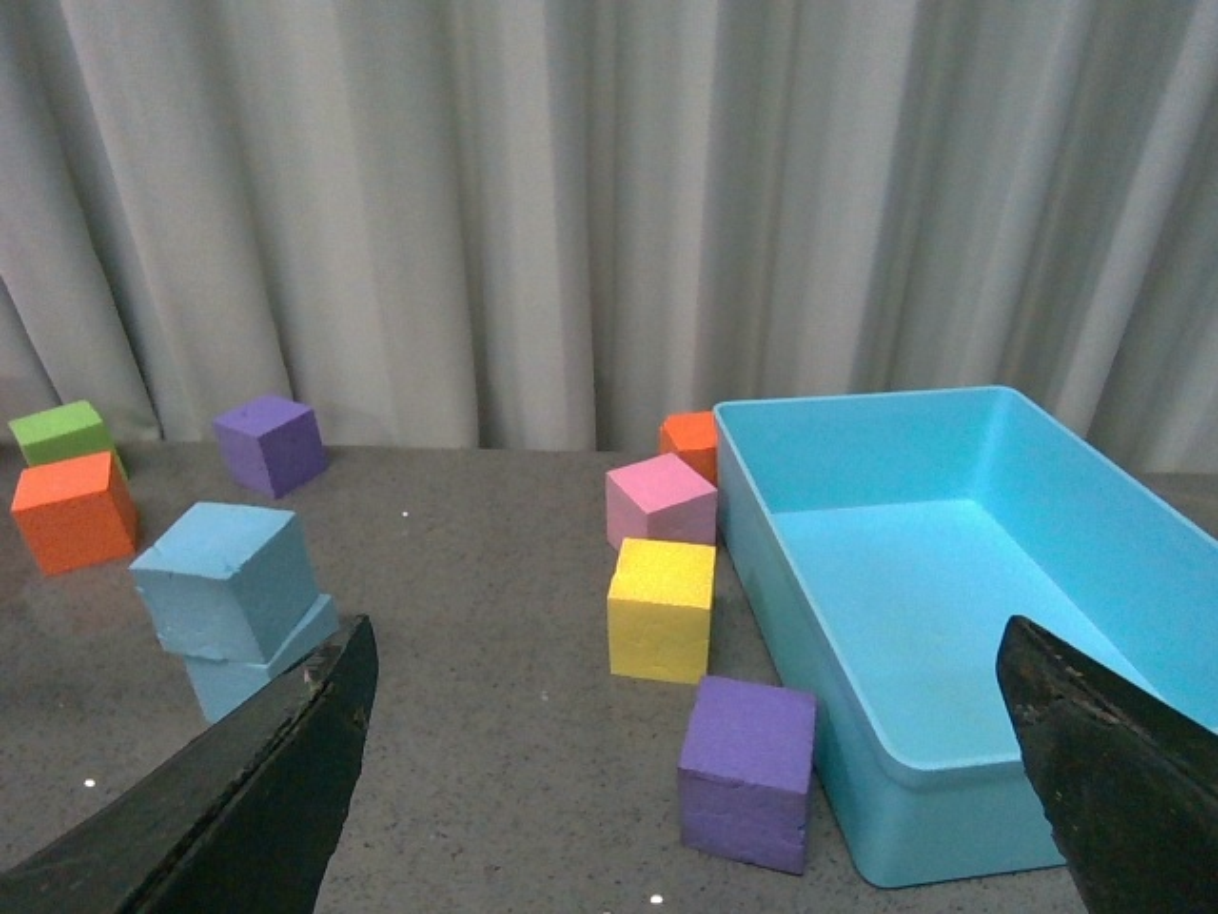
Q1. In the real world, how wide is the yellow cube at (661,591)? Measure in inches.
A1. 2.3 inches, roughly.

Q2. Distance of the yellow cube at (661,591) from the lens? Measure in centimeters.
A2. The depth is 43.1 centimeters.

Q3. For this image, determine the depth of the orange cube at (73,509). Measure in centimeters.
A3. It's 54.1 centimeters away.

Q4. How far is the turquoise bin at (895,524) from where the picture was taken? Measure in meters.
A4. I'd estimate 0.599 meters.

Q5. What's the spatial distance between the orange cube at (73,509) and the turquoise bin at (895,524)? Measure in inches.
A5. 24.2 inches

